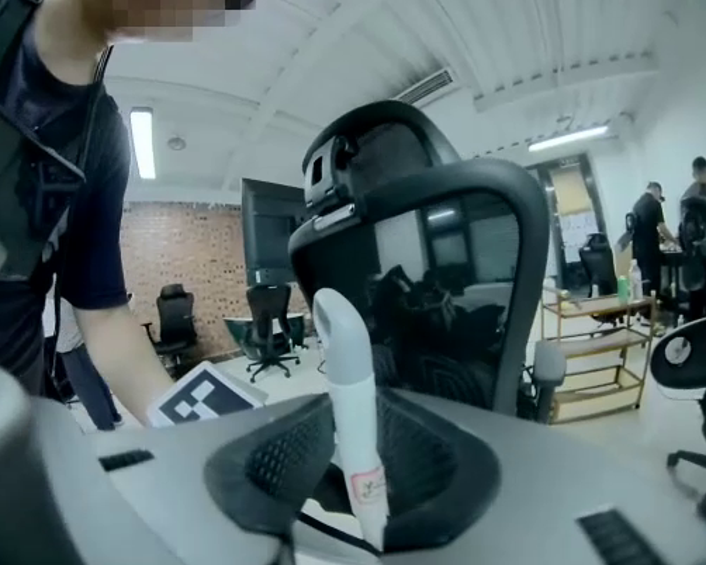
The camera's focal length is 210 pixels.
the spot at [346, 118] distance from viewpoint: 28 centimetres
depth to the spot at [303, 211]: 143 centimetres
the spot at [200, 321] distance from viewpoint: 268 centimetres
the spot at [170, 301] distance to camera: 214 centimetres
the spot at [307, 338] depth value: 375 centimetres
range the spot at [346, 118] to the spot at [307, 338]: 378 centimetres
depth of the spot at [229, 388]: 15 centimetres
